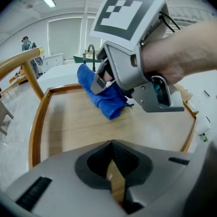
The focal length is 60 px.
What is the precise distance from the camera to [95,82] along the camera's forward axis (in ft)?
0.429

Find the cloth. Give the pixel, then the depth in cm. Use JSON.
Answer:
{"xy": [105, 100], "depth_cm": 14.6}

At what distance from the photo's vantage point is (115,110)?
0.449 feet

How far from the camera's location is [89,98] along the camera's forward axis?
6.70 inches

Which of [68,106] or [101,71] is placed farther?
[68,106]

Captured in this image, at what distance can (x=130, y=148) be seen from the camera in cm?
6.0

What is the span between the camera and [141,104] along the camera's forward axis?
0.108 m

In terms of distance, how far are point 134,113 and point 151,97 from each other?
75 mm

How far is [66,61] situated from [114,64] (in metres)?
3.896

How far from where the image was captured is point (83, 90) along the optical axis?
0.627ft

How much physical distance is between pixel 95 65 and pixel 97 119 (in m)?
1.084

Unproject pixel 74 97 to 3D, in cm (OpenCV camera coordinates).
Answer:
(-9.4, -2.9, 16.5)

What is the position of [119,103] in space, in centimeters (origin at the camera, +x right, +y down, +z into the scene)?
(2.7, -1.1, 14.5)

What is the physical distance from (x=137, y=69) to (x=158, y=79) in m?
0.048

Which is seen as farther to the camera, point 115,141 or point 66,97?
point 66,97

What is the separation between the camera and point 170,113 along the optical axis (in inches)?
7.16

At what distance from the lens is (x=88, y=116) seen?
0.137 m

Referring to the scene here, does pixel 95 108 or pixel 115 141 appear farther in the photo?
pixel 95 108
